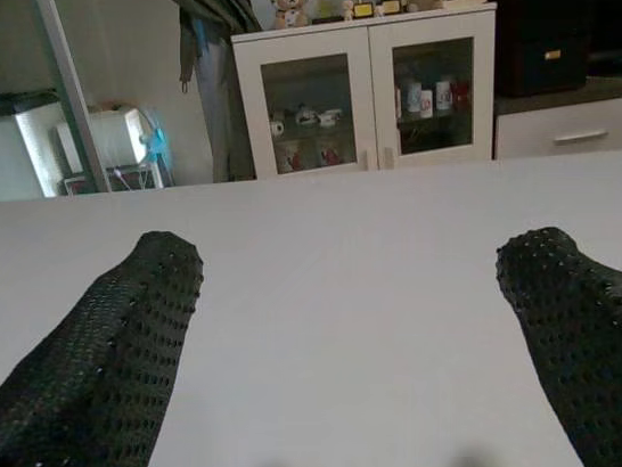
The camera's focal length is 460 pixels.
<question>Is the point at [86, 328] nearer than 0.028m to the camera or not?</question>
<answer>No</answer>
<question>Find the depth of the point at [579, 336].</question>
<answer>Its depth is about 0.077m.</answer>
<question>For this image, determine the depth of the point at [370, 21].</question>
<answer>About 1.022m.</answer>
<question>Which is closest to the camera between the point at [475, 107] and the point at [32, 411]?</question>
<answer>It looks like the point at [32, 411] is nearer.</answer>
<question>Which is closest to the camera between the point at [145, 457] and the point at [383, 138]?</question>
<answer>The closer one is the point at [145, 457].</answer>
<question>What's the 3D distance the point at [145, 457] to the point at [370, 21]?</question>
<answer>Approximately 1.091m.</answer>
